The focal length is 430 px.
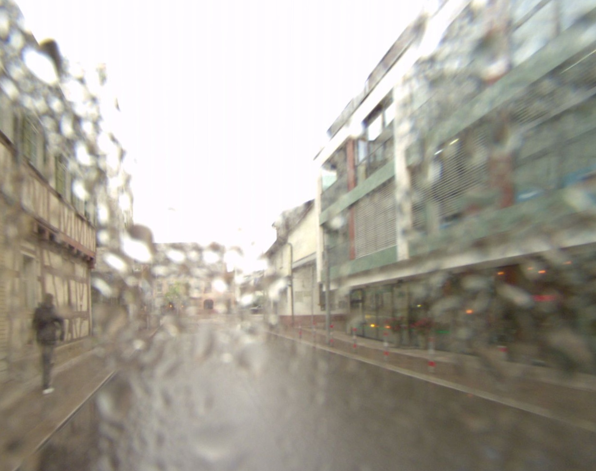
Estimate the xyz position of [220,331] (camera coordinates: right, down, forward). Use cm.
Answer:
(-441, 530, 2328)

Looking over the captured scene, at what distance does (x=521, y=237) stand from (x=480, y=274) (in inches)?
180

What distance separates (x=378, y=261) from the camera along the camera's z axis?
16.3 metres

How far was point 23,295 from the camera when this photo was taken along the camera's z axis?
8.52 metres

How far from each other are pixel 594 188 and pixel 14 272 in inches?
416

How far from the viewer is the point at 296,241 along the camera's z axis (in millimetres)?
28795

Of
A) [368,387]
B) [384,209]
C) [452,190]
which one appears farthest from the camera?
[384,209]

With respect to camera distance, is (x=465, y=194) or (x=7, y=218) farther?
(x=465, y=194)

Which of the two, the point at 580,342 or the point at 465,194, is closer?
the point at 580,342

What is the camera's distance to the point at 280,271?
32.2m

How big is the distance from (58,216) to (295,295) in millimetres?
19119

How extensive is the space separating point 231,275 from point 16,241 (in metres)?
65.7

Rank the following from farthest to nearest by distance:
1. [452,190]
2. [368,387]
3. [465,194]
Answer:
1. [452,190]
2. [465,194]
3. [368,387]

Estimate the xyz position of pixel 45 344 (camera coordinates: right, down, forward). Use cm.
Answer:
(-436, 182, 663)

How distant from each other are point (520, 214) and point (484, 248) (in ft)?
5.21

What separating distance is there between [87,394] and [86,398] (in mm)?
294

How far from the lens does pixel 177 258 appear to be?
69.2 meters

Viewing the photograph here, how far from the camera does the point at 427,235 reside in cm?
1392

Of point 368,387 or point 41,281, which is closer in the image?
point 368,387

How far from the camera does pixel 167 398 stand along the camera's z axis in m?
7.23

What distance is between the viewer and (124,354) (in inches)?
525

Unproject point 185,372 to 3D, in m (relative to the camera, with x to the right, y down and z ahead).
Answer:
(-2.75, 3.31, 9.88)

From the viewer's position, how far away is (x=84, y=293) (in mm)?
13427
